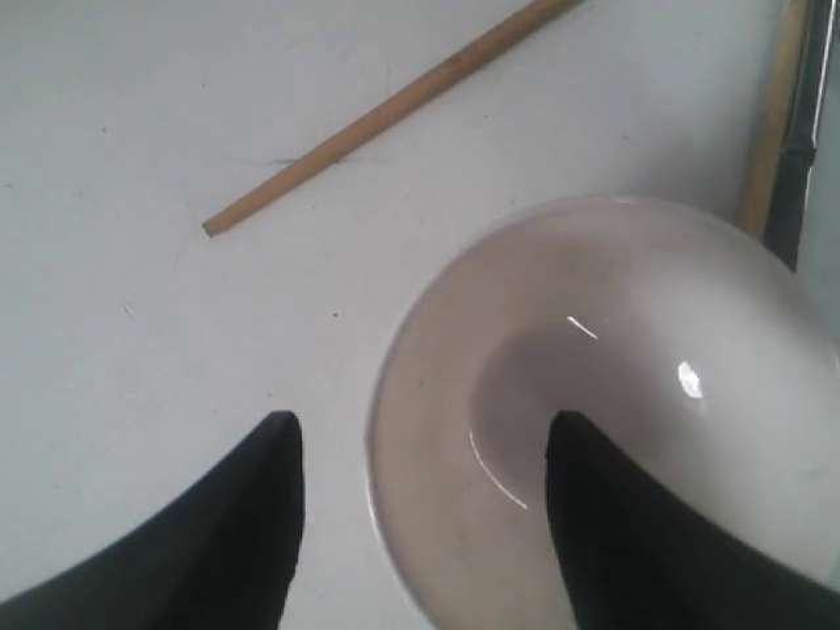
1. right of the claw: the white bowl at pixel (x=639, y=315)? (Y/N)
Y
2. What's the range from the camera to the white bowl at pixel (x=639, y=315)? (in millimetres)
178 millimetres
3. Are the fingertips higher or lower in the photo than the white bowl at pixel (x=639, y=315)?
lower
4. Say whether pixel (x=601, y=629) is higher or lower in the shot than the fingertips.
lower
